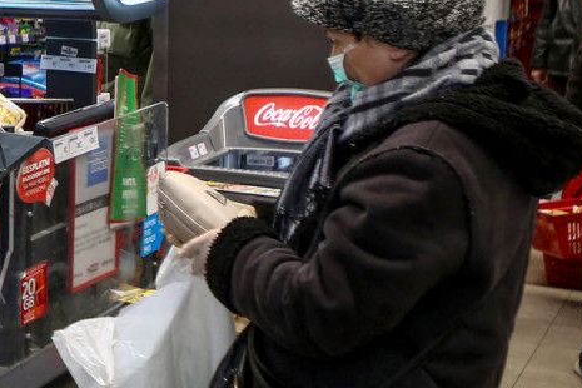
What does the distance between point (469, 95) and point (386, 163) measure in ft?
0.52

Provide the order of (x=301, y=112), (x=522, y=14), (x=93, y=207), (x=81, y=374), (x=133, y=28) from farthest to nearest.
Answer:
(x=522, y=14) > (x=133, y=28) > (x=301, y=112) > (x=93, y=207) > (x=81, y=374)

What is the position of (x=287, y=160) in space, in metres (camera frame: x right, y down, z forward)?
(-0.01, -0.10, 3.42)

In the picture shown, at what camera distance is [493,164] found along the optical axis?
173 cm

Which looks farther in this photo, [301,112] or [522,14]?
[522,14]

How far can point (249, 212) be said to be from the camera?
2.09m

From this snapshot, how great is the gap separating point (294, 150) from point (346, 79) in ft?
4.87

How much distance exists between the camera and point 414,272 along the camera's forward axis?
165cm

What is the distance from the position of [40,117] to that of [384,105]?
2.07 m

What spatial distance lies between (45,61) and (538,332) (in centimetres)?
256

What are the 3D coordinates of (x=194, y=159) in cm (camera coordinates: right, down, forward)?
(-27, -10, 333)

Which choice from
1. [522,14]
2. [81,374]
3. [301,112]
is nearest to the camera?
[81,374]

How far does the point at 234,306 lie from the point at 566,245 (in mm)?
4299

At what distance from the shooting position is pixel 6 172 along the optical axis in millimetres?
1992

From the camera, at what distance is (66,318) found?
7.53ft

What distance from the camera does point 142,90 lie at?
4.94m

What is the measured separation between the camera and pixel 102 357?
1986 millimetres

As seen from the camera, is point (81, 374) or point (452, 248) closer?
point (452, 248)

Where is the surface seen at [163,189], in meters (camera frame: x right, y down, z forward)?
(-0.22, -0.01, 2.00)

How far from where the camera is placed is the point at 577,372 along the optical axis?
4.88 metres

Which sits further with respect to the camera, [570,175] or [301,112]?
[301,112]

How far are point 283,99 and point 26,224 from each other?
1.57 meters

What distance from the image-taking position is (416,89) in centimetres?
180
